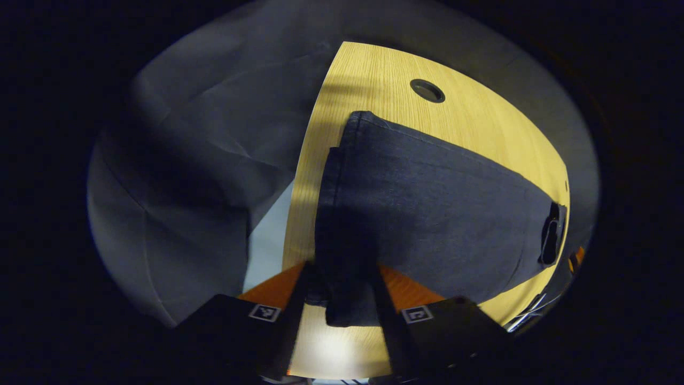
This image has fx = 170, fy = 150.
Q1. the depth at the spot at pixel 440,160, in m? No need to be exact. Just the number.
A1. 0.17

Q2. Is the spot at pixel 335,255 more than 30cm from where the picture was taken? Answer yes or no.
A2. no

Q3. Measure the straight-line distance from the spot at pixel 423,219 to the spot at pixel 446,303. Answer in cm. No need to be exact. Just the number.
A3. 11

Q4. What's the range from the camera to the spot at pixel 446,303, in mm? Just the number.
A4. 61

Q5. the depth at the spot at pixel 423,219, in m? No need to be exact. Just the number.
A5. 0.16

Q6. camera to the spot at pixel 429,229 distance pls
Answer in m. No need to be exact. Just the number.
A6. 0.16

